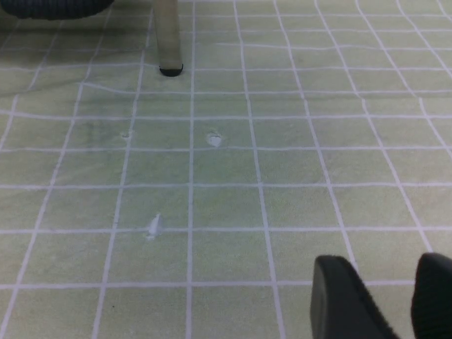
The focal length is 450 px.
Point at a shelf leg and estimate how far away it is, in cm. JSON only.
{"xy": [169, 45], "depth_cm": 35.9}
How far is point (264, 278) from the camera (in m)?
0.231
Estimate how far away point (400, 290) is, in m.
0.225
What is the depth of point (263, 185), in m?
0.280
